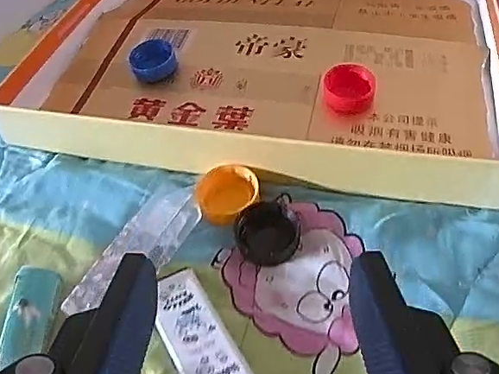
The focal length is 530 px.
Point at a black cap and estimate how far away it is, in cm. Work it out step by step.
Pixel: (264, 228)
Edge pixels: (241, 251), (293, 217)
Apparent size = sqrt((293 - 241)**2 + (251 - 217)**2) = 62 px
Actual size ~ 2.9 cm
Depth = focal length * actual size / apparent size = 530 * 2.9 / 62 = 24.8 cm
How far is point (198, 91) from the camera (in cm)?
33.0
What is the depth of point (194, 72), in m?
0.342
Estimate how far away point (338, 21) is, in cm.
37.8
